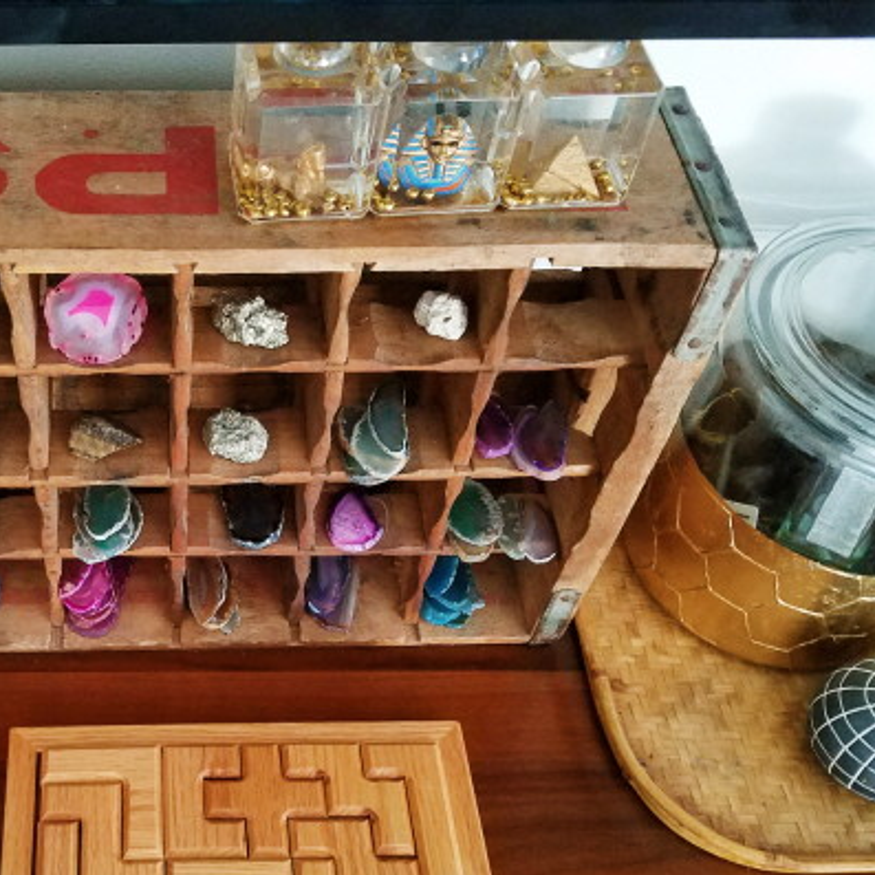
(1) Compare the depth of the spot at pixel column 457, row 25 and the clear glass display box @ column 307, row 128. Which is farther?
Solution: clear glass display box @ column 307, row 128
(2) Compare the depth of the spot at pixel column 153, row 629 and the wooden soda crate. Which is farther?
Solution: spot at pixel column 153, row 629
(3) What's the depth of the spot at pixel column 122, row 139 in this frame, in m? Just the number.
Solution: 0.806
